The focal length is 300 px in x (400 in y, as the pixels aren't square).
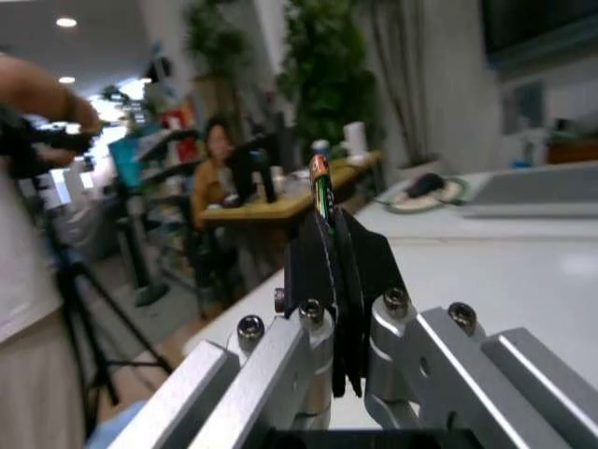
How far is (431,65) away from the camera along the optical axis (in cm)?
239.7

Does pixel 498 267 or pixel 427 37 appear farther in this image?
pixel 427 37

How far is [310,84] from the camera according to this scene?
2670 millimetres

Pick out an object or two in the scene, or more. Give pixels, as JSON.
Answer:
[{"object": "thin wrapper", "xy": [320, 189]}]

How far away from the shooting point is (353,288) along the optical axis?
0.333 ft

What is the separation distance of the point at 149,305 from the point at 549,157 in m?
3.533

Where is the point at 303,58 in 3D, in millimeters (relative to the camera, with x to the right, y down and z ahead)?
(64, -1125, 2693)

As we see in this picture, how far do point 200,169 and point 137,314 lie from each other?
1635 millimetres

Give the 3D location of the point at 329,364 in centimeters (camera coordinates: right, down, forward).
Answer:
(1.0, 3.1, 9.0)

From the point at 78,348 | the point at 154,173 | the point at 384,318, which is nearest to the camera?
the point at 384,318

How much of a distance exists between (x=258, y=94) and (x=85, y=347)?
2.938 m

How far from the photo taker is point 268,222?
1.460 meters

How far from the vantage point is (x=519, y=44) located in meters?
1.825

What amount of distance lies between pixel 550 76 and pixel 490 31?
418 millimetres

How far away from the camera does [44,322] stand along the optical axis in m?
0.867

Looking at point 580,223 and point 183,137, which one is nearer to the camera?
point 580,223

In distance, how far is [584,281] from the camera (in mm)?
378

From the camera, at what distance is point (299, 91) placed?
274.9 cm
